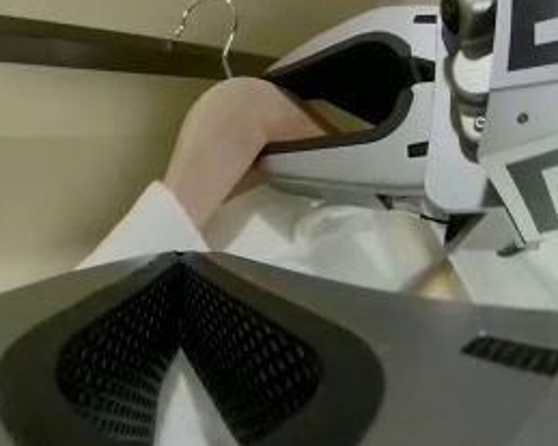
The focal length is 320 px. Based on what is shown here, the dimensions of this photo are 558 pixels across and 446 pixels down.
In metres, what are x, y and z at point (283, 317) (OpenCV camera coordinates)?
(0.001, 0.022, 0.081)

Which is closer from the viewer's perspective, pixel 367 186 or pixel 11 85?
pixel 367 186

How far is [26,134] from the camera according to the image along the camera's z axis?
35.0 cm

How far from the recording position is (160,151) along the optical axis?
1.679 feet

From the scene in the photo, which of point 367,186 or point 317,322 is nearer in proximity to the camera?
point 317,322

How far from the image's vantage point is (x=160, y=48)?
0.160m

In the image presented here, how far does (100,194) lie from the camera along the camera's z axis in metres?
0.398

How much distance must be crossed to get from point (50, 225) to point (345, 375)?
0.383 metres

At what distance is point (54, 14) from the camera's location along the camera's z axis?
0.239 meters

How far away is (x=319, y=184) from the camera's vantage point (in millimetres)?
151

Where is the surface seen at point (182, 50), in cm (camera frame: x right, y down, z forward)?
(-5.6, -10.3, 17.1)

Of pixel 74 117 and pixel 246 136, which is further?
pixel 74 117

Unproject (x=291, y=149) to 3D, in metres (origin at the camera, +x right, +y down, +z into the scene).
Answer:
(0.007, -0.034, 0.158)

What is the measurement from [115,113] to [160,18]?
166mm

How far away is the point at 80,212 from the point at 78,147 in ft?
0.370

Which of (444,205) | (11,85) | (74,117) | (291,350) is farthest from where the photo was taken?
(74,117)

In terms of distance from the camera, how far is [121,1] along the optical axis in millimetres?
278

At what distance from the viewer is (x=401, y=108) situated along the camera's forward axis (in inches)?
5.33

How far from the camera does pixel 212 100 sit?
0.484ft

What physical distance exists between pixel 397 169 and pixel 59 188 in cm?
39.6

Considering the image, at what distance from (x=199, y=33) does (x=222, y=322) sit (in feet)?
1.409

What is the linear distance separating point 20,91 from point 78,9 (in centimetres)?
13.4

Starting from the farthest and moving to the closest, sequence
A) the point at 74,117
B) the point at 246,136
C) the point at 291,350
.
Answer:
the point at 74,117, the point at 246,136, the point at 291,350
